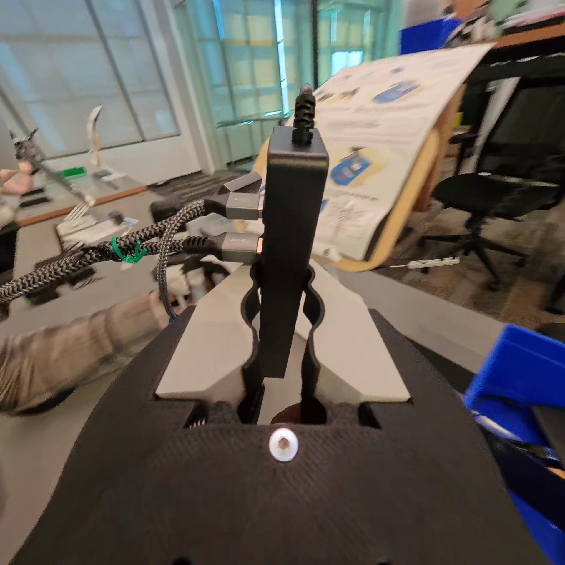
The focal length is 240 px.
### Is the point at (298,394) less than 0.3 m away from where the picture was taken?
nope

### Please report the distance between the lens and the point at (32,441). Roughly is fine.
about 0.36 m

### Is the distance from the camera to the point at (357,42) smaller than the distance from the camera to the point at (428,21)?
nope

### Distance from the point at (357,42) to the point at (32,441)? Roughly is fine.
about 7.05 m

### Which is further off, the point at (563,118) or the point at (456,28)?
the point at (563,118)

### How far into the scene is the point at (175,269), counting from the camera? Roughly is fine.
about 0.31 m

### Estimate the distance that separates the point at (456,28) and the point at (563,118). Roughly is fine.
about 0.76 m

